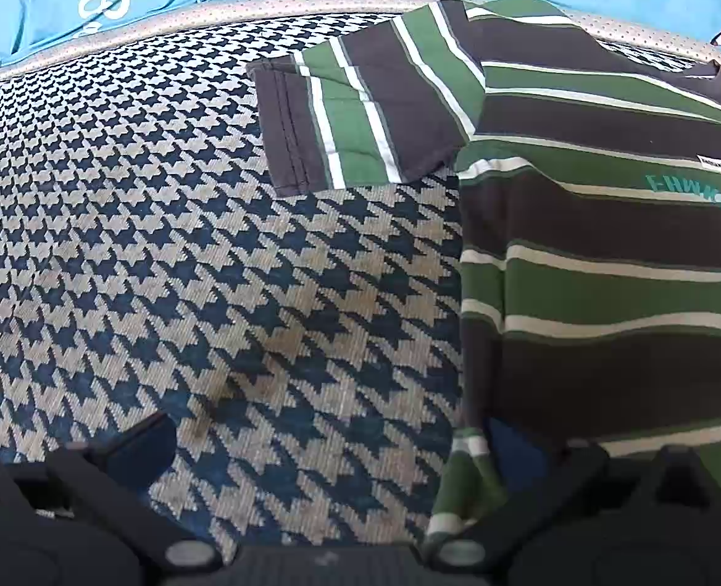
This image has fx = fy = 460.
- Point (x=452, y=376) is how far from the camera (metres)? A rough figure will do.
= 0.16
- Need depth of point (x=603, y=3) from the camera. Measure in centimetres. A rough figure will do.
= 34
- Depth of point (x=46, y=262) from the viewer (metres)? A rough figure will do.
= 0.22
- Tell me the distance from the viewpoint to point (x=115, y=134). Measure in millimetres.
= 282
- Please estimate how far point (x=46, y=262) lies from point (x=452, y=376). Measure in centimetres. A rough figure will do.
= 22
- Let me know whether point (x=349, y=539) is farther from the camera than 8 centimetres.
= yes
